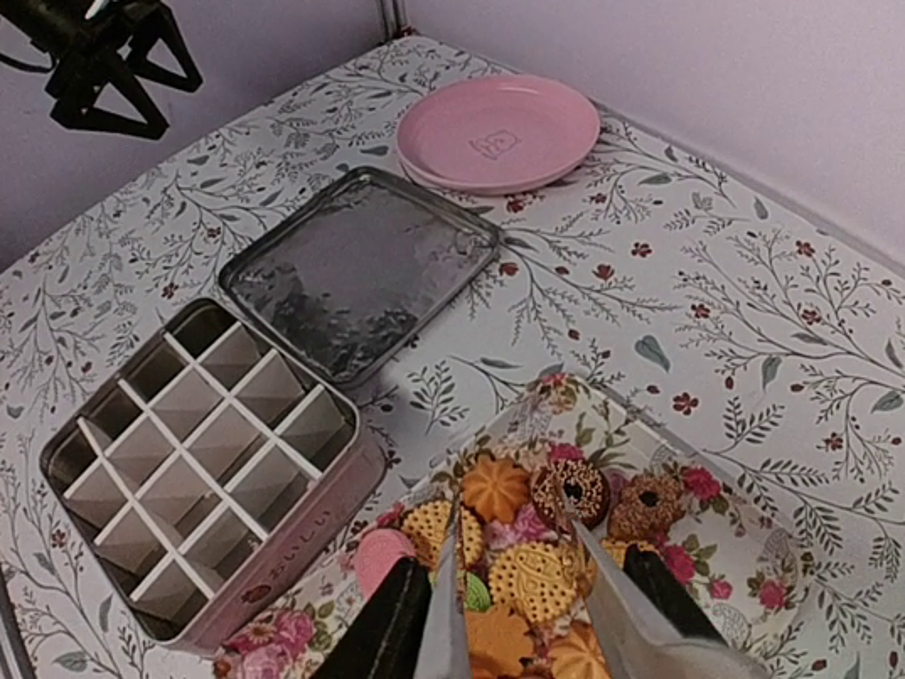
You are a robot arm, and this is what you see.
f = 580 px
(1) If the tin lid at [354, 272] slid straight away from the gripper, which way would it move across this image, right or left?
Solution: left
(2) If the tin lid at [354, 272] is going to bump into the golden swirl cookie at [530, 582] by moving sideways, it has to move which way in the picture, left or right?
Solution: right
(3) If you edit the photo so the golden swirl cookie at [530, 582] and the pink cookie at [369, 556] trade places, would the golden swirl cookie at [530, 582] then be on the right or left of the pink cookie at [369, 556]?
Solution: left
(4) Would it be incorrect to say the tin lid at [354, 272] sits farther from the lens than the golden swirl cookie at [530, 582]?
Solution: no
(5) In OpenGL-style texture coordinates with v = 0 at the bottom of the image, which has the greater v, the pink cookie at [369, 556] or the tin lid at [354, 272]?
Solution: the tin lid
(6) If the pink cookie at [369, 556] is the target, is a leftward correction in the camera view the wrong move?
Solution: no
